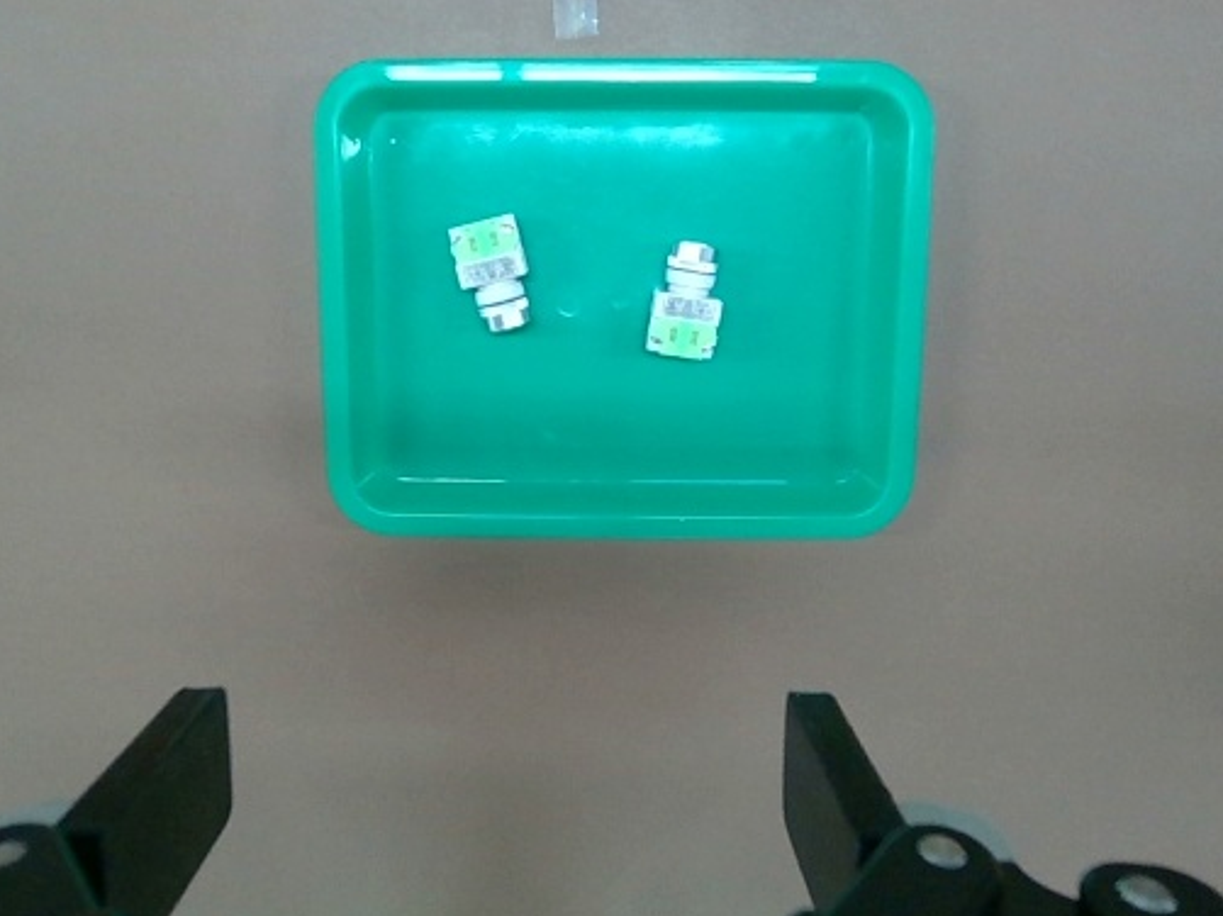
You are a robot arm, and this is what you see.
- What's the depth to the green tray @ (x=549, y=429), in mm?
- Estimated at 560 mm.
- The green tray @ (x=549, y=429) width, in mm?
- My estimate is 328 mm.
